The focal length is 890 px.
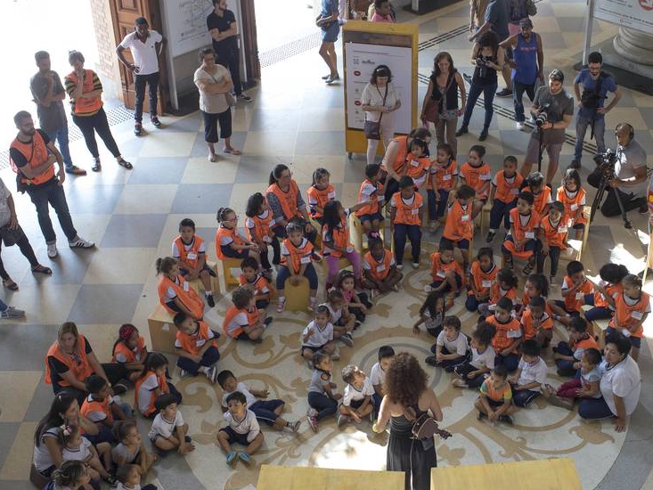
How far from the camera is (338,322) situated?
26.4 feet

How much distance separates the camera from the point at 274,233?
878cm

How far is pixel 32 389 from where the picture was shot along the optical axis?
25.4 ft

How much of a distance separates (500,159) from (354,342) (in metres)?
3.74

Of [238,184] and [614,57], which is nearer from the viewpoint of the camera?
[238,184]

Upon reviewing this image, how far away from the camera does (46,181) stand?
29.5ft

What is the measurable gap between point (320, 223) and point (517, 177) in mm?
2042

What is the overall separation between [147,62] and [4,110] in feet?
8.58

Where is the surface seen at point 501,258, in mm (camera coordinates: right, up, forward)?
(1774, -140, 8991)

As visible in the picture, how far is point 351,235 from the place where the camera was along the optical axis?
9.10 metres

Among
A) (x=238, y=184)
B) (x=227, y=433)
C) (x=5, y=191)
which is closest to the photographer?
(x=227, y=433)

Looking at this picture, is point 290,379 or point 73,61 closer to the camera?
point 290,379

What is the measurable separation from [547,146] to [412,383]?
4903 millimetres

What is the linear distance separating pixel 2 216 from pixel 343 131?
14.8ft

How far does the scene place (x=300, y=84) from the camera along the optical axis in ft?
41.8

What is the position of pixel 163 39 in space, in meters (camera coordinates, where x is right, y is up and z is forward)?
(-2.05, 2.60, 11.47)

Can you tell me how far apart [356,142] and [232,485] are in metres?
5.12

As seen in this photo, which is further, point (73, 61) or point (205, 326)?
point (73, 61)

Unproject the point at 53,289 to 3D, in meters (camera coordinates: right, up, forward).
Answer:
(-2.67, -0.43, 8.96)

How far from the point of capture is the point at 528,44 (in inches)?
421

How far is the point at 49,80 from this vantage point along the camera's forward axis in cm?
988

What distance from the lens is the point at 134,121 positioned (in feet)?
38.6

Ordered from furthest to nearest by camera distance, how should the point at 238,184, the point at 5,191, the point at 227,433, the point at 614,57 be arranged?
1. the point at 614,57
2. the point at 238,184
3. the point at 5,191
4. the point at 227,433
